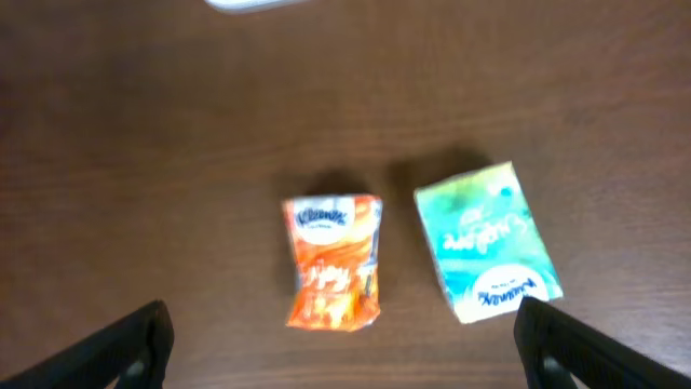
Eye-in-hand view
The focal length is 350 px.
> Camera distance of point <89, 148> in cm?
24.8
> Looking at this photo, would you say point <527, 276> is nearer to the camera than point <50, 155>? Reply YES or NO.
YES
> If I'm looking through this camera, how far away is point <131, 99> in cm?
24.3
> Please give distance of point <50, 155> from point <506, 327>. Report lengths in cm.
33.1
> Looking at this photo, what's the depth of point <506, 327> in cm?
20.0
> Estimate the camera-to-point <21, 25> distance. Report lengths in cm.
26.0
